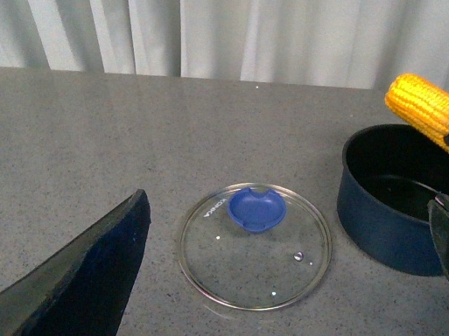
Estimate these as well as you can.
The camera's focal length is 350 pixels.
Estimate the vertical offset, in the end effector's frame, from the end-effector axis to the lid seen at (255, 254). Use inches.
down: 9.1

How far is the lid seen at (255, 254) from me, looking through this camera (inches)?
14.7

